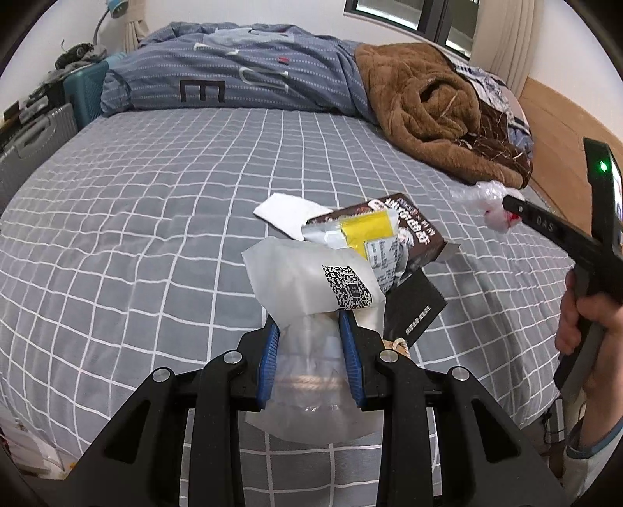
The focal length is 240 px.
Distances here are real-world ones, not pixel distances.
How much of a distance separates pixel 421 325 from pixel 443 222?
230mm

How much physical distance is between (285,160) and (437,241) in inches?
11.89

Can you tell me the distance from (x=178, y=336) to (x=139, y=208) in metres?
0.21

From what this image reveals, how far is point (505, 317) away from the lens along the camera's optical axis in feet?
0.84

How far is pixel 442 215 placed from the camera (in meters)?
0.39

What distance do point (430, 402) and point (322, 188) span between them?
0.34 metres

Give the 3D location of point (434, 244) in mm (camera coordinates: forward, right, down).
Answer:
(256, 147, -14)

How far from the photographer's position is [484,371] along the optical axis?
0.20 metres

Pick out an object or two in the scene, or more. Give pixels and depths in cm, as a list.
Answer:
- bed (136, 218): 25.9 cm
- white translucent bag (304, 281): 11.1 cm
- black tag (417, 308): 23.1 cm
- blue striped duvet (241, 78): 55.6 cm
- white tissue (284, 209): 30.2 cm

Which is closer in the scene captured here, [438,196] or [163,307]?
[163,307]

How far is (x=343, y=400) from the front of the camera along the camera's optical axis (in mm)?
87

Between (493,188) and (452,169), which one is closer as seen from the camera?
(493,188)

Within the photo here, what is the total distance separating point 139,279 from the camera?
206mm

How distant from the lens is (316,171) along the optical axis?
0.41m

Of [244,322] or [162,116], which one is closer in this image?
[244,322]

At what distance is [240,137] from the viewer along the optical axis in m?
0.47

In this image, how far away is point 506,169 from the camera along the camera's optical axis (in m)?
0.47

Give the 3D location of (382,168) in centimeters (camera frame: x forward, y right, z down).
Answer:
(47.7, 15.8, -19.0)
